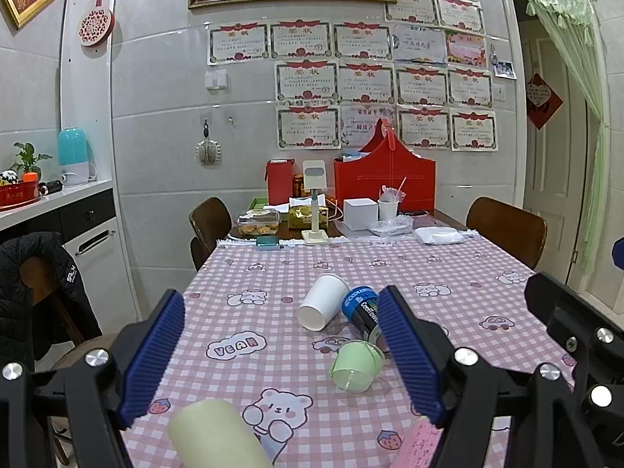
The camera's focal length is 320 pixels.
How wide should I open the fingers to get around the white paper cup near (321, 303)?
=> 0.061 m
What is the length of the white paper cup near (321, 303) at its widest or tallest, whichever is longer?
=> 0.107 m
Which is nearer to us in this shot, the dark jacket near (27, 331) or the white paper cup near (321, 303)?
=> the white paper cup
